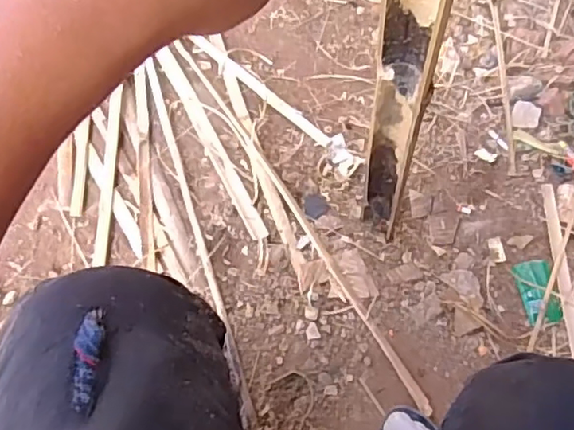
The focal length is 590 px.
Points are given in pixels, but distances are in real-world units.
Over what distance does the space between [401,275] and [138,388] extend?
0.55 m

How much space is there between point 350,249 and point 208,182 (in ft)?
0.84

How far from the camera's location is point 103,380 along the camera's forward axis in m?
0.43

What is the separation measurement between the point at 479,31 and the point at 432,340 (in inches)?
24.26

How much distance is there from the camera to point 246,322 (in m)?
0.87

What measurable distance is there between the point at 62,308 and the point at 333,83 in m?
0.75

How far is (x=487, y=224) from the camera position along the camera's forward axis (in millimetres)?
930

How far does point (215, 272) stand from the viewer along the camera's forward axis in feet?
2.97

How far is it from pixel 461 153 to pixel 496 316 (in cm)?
29.1

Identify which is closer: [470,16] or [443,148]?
[443,148]

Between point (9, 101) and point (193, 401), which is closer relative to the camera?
point (9, 101)

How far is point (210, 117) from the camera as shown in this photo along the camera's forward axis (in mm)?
1027

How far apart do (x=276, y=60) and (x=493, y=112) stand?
0.41 meters

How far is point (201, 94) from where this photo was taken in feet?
3.43

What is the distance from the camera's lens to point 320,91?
1075 millimetres

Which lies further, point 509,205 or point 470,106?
point 470,106

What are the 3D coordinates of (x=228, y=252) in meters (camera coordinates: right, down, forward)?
(-0.087, 0.057, 0.928)

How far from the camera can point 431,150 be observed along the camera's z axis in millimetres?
1001

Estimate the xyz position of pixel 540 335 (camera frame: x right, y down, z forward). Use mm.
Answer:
(380, 180, 849)

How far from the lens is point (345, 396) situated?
2.712 ft

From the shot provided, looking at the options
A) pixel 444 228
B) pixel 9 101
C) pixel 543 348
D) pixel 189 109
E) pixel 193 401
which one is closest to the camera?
pixel 9 101

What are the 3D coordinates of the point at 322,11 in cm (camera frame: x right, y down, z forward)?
(7.4, -40.3, 117.1)

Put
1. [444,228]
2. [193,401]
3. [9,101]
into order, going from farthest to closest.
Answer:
[444,228] → [193,401] → [9,101]
